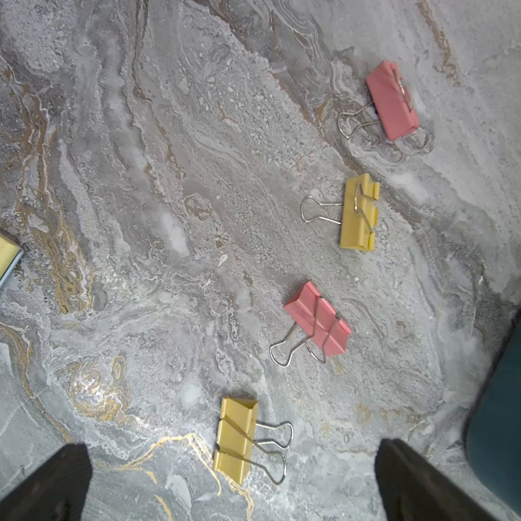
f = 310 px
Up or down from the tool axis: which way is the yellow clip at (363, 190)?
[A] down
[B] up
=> B
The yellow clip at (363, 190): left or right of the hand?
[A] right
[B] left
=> A
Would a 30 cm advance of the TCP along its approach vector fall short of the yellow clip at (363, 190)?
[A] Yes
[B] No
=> B
